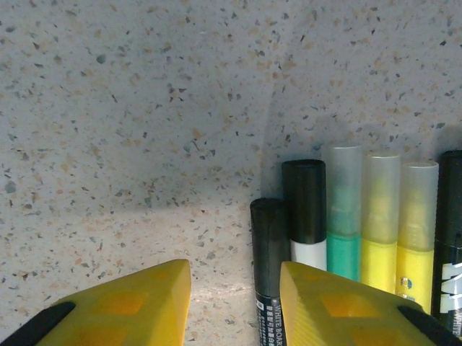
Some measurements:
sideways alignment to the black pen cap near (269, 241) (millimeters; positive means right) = 13
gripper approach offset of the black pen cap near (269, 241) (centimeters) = 2
